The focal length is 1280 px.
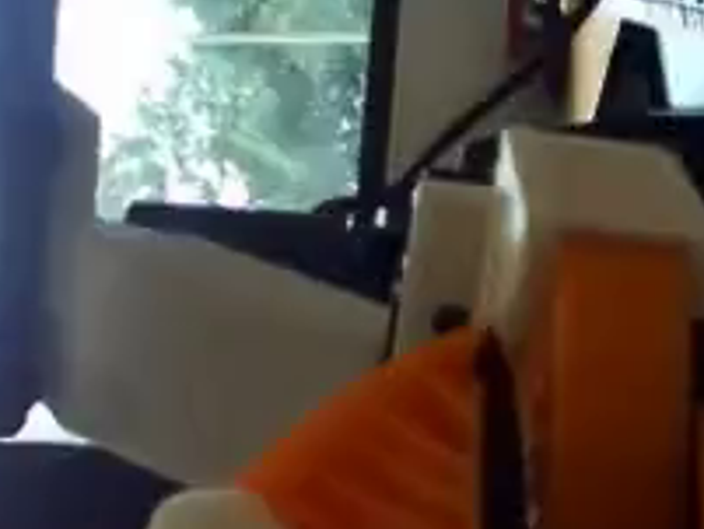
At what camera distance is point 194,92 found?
3646 millimetres

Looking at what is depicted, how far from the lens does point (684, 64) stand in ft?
2.995

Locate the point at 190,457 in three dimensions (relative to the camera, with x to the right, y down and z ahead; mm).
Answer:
(-36, 45, 307)

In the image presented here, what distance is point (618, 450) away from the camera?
154 millimetres

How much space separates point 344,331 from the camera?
28.9 cm

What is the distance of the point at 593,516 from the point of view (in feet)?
0.504

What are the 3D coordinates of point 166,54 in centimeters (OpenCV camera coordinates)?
(-49.5, -57.7, 367.3)

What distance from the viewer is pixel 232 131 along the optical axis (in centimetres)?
362.8

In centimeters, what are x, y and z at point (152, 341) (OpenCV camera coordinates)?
(-4.4, 1.8, 30.4)

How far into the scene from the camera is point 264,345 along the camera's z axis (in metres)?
0.294

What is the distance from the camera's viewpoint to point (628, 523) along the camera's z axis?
5.98 inches

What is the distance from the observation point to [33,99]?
1.035 ft

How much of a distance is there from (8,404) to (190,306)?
57 millimetres
